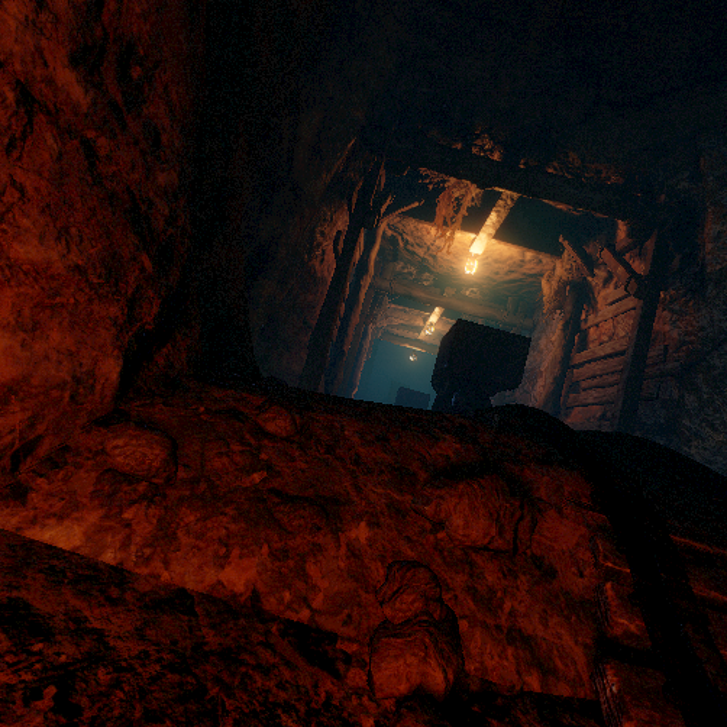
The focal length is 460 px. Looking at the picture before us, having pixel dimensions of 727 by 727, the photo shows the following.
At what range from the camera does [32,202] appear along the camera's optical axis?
1420mm

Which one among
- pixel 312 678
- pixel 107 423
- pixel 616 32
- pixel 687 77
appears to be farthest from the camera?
pixel 687 77

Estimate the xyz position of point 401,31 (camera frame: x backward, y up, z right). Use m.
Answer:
(-5.42, 3.86, 0.45)

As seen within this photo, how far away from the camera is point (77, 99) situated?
4.99 ft

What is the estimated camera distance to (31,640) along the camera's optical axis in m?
1.09

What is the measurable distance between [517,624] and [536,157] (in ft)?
20.8

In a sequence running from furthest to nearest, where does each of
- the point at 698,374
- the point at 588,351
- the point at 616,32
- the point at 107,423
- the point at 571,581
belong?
1. the point at 588,351
2. the point at 698,374
3. the point at 616,32
4. the point at 107,423
5. the point at 571,581

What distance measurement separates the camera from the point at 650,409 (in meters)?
6.89

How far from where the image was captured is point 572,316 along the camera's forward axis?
8.96m

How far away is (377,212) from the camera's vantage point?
6757mm

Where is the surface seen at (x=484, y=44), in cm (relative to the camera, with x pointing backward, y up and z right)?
(-544, 372, 141)

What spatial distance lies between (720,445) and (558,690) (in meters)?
5.43

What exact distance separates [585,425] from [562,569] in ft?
22.1

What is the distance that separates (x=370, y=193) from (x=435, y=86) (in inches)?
62.4

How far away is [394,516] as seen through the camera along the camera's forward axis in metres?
1.56

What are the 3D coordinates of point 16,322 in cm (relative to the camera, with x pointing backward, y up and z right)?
(-143, 13, -107)

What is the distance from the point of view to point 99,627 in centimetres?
117

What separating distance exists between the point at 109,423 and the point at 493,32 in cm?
587

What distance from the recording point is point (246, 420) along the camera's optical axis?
1764 millimetres

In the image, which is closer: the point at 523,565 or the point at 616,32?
the point at 523,565

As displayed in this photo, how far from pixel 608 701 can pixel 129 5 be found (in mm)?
2582

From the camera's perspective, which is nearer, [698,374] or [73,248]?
[73,248]

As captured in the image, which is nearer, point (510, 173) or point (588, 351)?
point (510, 173)
